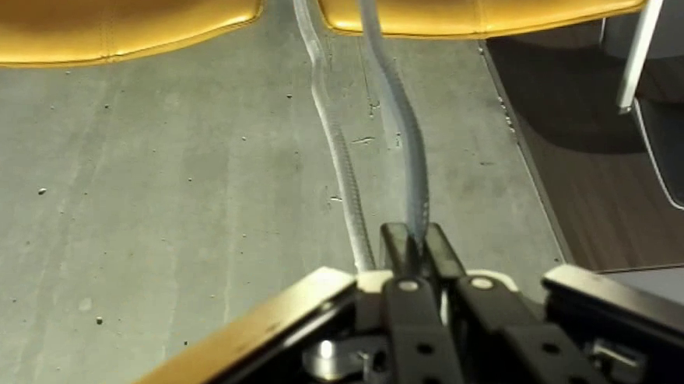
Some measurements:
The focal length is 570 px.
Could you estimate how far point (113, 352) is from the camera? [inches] 20.0 inches
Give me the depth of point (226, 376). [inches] 3.7 inches
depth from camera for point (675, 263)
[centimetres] 129.0 centimetres
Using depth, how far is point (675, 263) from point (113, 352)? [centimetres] 122.4 centimetres
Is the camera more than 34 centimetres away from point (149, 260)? yes
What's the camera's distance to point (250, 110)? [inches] 27.8 inches
